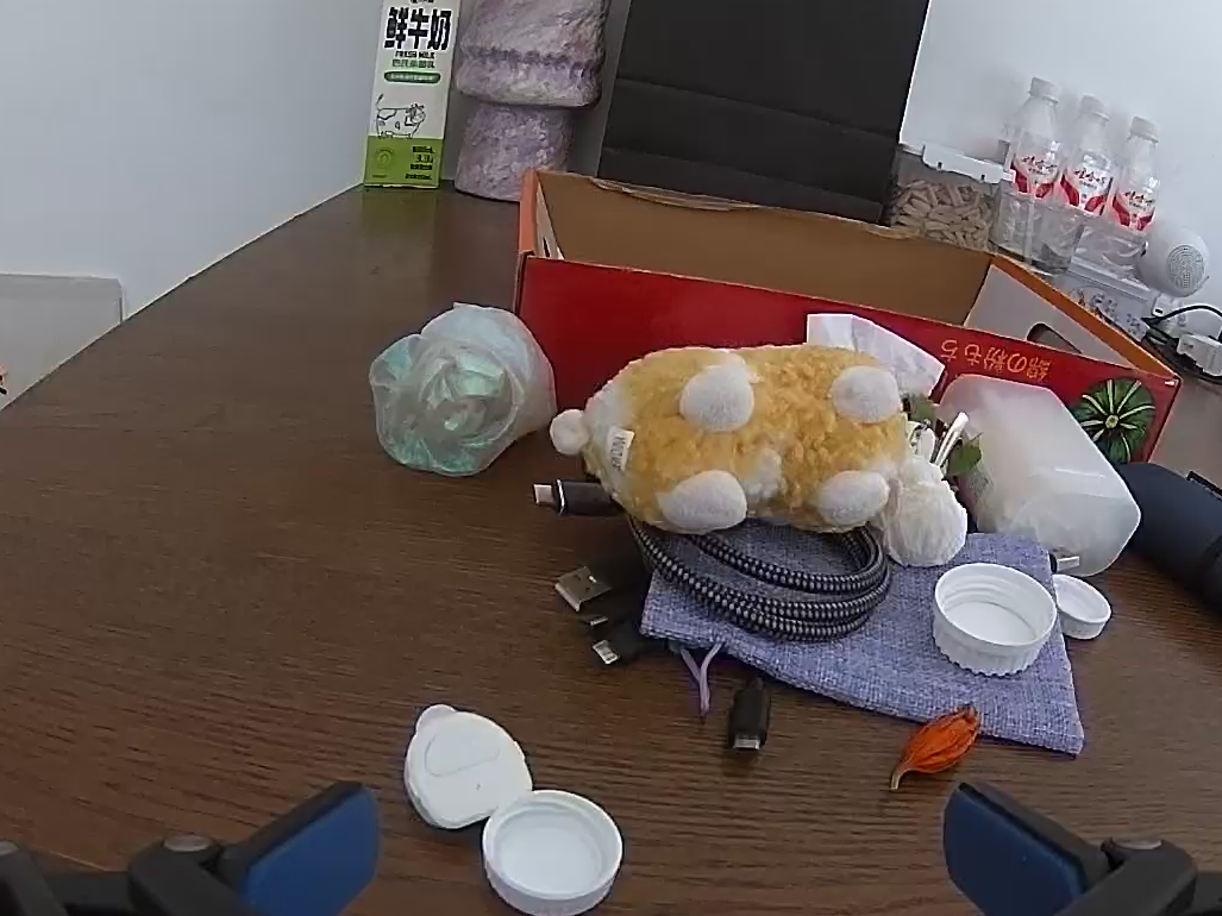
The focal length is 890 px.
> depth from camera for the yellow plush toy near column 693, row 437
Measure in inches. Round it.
around 10 in
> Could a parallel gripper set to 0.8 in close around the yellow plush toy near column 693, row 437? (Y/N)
N
